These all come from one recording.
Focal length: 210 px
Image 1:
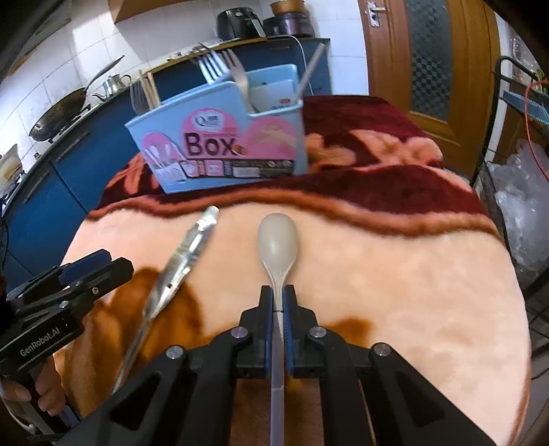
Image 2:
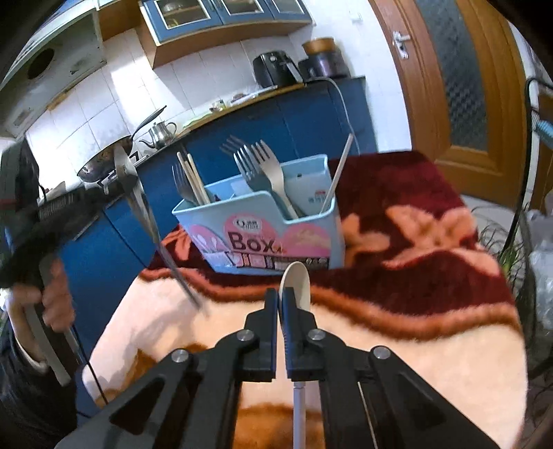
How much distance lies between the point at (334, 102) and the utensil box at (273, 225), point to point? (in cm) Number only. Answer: 115.6
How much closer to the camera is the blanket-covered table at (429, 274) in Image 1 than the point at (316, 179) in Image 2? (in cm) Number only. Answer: 10.9
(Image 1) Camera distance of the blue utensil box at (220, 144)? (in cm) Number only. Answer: 18.1
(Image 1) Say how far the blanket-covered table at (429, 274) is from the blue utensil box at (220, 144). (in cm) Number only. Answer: 20.5
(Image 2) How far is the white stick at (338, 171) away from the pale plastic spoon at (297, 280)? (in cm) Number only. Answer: 10.8
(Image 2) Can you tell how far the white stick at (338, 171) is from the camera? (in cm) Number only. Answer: 18.6
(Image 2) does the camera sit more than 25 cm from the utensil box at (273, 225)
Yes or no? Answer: no
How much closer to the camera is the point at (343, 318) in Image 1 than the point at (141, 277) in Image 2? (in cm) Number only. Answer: 25.2
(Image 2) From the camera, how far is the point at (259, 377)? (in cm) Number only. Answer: 6.6
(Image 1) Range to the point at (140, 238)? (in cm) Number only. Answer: 19.3
